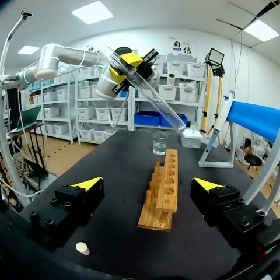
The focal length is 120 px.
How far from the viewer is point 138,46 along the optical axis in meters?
2.03

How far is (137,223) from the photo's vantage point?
0.22 metres

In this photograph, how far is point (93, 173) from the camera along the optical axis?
39.2 cm

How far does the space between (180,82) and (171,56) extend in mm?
632

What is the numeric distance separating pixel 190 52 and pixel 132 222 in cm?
270.8

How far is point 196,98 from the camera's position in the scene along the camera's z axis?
6.646 ft

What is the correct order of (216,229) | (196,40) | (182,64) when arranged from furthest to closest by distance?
(196,40), (182,64), (216,229)

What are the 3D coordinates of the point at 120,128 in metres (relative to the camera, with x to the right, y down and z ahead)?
(-0.392, -0.220, 2.366)

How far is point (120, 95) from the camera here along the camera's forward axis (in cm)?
199.0

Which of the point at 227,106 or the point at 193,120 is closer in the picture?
the point at 227,106

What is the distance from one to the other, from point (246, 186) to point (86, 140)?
8.380 ft

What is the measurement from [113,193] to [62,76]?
2.84m

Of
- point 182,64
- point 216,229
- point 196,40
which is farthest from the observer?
point 196,40

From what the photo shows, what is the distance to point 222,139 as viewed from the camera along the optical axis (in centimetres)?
226.6

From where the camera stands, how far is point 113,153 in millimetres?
540

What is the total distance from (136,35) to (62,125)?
8.798 feet

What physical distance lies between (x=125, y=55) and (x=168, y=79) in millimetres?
1626

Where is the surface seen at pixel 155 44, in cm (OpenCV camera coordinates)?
(28.0, -195.8, 194.1)

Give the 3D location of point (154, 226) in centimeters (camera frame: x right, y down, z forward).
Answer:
(2.5, 17.3, 20.2)

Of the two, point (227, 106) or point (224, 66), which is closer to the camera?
point (227, 106)

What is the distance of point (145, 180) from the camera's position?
1.217 feet

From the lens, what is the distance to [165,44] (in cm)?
190.3

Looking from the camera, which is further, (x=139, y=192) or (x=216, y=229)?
(x=139, y=192)
